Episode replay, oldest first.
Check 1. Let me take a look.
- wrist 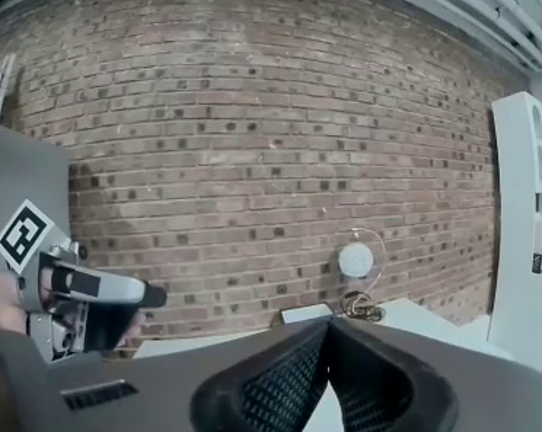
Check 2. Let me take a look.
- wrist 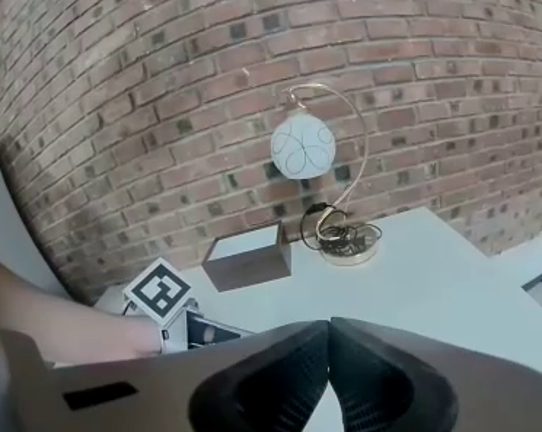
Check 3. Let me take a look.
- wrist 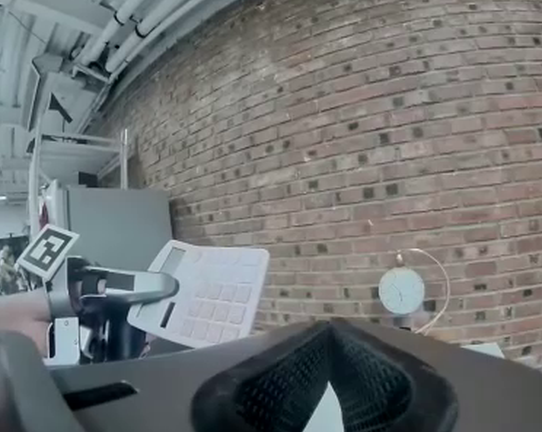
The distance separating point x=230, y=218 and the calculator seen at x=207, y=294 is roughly 0.809 m.
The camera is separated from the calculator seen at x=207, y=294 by 0.234 m.
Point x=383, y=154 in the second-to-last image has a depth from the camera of 0.531 m.
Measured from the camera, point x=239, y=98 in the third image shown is 0.972 m away.
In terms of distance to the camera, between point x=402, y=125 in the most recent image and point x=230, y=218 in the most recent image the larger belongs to point x=230, y=218 in the most recent image.
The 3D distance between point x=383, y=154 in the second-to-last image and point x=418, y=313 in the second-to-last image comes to 0.416 m.
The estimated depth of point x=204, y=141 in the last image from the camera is 1.110 m.
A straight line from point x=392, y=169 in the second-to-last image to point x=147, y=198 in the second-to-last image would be 0.719 m long.
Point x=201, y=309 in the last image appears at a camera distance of 0.226 m.
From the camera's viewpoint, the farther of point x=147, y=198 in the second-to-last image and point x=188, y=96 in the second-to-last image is point x=147, y=198 in the second-to-last image.
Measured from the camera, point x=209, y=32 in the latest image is 1.110 m away.
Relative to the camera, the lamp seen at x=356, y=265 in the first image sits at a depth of 0.744 m.
